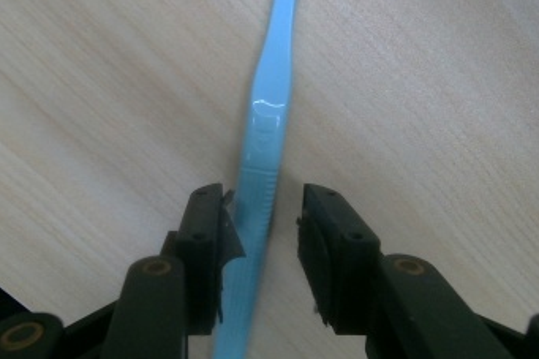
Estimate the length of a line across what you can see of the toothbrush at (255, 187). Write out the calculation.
Physical span ≈ 1.3 cm
Endpoints: (238, 185), (276, 190)
Apparent span = √((276 - 238)² + (190 - 185)²) = 38 px
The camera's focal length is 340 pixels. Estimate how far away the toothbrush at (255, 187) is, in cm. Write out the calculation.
Distance from the camera = focal length × physical span / apparent span = 340 × 1.3 / 38 = 11.6 cm
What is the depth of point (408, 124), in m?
0.114
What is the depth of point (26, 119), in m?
0.125
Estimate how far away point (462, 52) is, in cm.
10.6
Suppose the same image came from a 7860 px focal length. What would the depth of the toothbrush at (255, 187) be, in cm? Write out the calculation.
Distance from the camera = focal length × physical span / apparent span = 7860 × 1.3 / 38 = 268.9 cm
